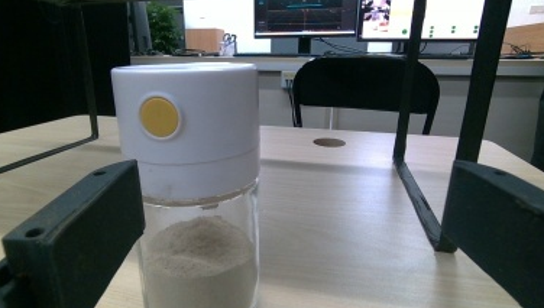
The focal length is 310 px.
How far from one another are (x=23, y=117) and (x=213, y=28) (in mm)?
3234

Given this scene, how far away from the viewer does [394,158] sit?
1.452ft

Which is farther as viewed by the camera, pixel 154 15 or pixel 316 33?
pixel 154 15

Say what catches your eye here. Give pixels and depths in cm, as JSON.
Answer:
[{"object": "jar", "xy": [193, 216], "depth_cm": 13.2}]

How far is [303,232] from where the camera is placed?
0.267 m

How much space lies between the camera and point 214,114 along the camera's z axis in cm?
11.9

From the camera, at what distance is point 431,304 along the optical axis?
0.193 meters

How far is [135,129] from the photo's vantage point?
0.122 m

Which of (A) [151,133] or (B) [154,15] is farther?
(B) [154,15]

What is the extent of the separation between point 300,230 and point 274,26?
1830 millimetres

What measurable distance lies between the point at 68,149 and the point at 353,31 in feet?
5.584

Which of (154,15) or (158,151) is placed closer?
(158,151)

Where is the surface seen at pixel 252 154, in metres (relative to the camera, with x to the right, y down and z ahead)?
(-0.009, 0.000, 0.140)

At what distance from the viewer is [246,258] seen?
0.156 m

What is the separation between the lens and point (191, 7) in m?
4.173

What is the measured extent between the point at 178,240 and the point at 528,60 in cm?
178.7

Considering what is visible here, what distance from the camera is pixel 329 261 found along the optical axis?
23.0 centimetres

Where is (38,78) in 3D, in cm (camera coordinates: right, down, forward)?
(-105.7, -34.1, 137.3)
